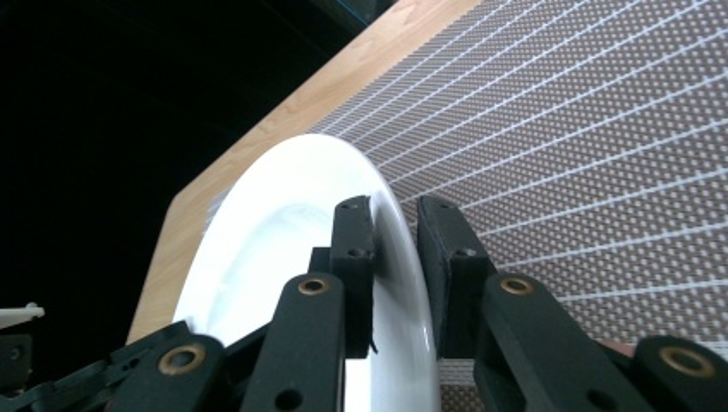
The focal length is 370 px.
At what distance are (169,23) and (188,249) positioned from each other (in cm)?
100.0

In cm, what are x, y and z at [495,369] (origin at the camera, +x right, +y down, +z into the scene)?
(2.3, 2.9, 6.6)

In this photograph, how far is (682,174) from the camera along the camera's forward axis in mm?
93

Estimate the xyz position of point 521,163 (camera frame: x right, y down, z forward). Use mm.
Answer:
(55, -14, 129)

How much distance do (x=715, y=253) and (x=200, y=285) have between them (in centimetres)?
22.4

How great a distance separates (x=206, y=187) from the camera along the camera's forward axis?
16.24 inches

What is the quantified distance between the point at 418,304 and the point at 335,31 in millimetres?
1277

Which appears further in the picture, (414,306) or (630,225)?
(630,225)

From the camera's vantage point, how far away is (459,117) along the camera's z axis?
0.16 metres

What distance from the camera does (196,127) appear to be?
1231mm

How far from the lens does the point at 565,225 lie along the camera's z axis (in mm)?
111

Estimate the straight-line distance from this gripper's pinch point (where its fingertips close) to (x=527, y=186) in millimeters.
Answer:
49

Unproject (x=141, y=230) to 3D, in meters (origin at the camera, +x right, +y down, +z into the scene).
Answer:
(-0.650, 0.074, 1.090)

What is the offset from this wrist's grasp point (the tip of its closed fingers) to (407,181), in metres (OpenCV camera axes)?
(0.011, -0.018, 0.058)

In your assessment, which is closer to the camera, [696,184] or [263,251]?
[696,184]

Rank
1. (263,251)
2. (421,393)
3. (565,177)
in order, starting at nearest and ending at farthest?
(421,393) < (565,177) < (263,251)

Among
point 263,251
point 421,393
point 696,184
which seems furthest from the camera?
point 263,251

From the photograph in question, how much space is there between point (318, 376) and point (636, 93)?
0.12m

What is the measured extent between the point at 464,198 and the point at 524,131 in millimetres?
32

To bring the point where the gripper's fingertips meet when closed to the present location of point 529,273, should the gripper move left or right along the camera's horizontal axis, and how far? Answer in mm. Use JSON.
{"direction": "right", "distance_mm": 42}

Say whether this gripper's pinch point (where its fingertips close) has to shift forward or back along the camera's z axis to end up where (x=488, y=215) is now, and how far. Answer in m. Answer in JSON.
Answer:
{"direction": "forward", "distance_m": 0.020}

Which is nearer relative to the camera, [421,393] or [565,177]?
[421,393]

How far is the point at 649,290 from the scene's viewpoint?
9.0 cm

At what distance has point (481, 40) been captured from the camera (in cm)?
16.5

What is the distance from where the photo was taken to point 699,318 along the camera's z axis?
0.270 feet

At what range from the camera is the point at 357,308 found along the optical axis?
0.07m
